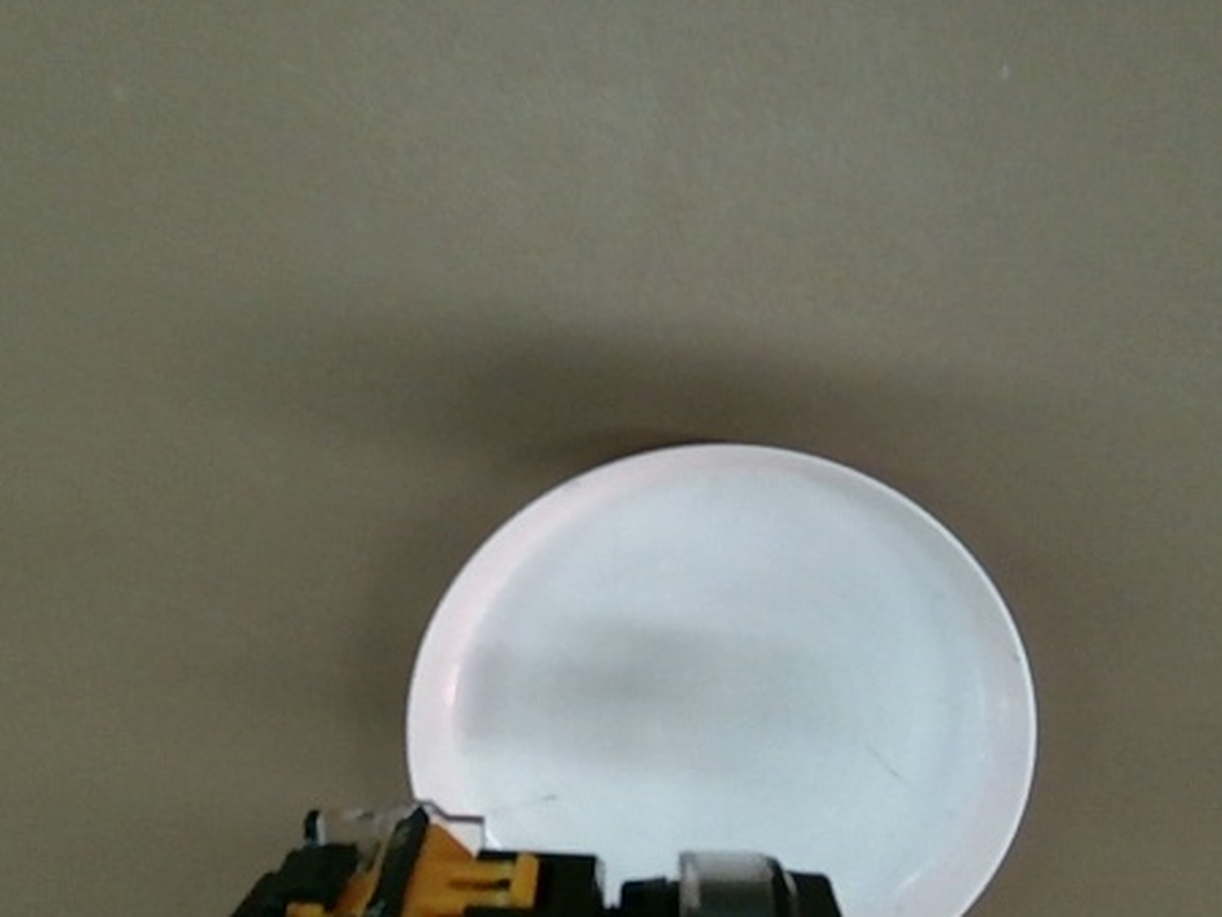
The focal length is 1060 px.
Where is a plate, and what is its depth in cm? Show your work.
Position in the image: (718, 648)
Endpoints: (447, 591), (1030, 775)
Size in pixels = √((1030 − 447)² + (775 − 591)²) = 611 px
True size ≈ 17.9 cm
Depth = focal length × true size / size in pixels = 1060 × 17.9 / 611 = 31.1 cm
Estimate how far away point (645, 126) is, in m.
0.288
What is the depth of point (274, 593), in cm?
32.5
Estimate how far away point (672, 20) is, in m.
0.281
